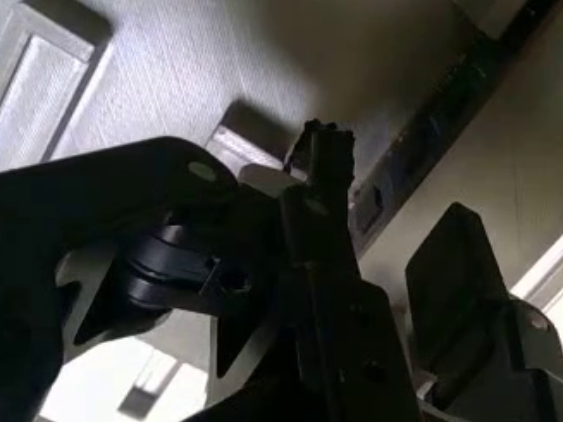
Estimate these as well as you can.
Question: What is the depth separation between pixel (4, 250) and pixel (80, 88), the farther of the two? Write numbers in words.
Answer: three inches

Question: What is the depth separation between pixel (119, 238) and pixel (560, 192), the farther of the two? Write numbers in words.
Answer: three inches

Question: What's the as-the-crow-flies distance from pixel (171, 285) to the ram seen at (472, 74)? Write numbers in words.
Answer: three inches

